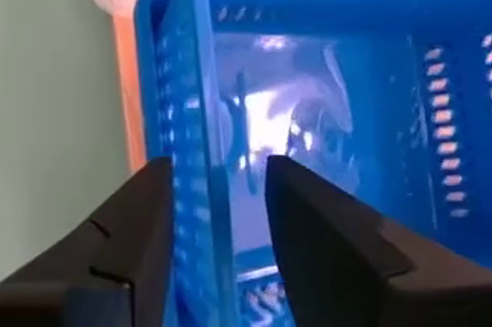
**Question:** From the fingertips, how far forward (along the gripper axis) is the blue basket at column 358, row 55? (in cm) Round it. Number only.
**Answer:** 12

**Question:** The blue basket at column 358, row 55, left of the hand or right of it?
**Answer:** right

